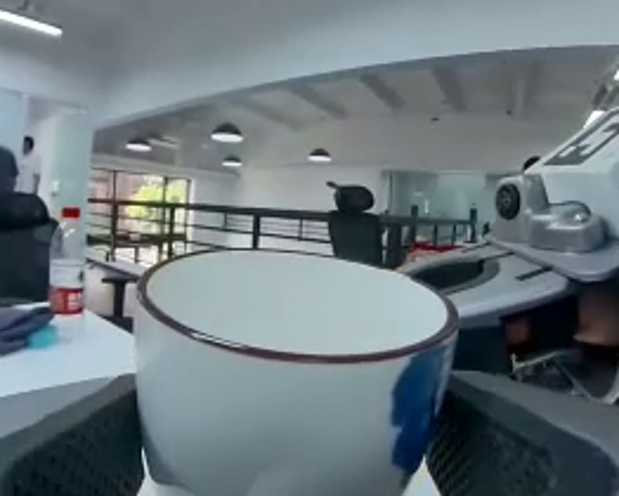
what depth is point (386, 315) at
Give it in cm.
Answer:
8.7 centimetres.
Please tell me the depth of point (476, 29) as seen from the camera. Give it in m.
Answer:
2.147 metres.
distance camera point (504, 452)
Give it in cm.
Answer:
6.0 centimetres.
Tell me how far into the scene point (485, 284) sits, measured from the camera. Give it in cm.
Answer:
13.7 centimetres.
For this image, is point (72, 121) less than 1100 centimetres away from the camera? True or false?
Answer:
True.
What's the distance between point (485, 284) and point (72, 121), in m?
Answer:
5.905 metres.
